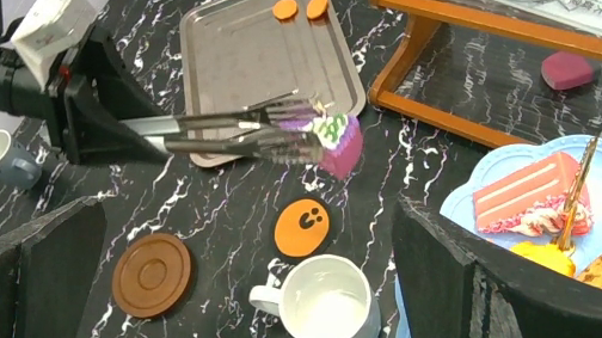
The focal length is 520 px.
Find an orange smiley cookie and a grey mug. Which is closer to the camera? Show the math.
Orange smiley cookie: at (302, 220), depth ≈ 63.4 cm
Grey mug: at (0, 159), depth ≈ 74.7 cm
Comparison: 63.4 < 74.7
Closer: orange smiley cookie
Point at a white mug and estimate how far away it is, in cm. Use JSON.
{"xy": [324, 306], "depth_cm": 53.1}
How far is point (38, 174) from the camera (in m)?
0.81
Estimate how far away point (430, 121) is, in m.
0.63
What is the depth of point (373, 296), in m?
0.48
